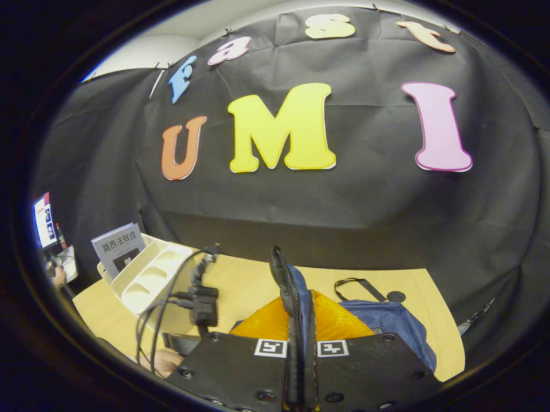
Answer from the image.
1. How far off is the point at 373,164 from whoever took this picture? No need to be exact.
41 centimetres
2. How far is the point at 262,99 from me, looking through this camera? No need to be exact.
50 centimetres
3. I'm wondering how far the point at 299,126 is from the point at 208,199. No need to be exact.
44 centimetres
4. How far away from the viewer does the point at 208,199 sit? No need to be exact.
67 centimetres
